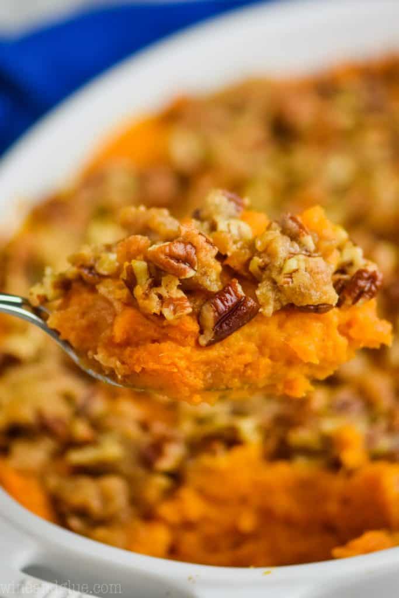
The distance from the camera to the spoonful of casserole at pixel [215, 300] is 25.0 cm.
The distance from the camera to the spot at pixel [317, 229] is 26.5 cm.
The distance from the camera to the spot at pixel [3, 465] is 30.1 cm.
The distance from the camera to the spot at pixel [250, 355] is 25.6 cm.
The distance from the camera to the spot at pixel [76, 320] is 26.6 cm.
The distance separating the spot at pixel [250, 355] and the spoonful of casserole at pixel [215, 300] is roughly 1.5 cm.
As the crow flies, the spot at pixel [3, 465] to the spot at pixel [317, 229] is 10.1 cm.
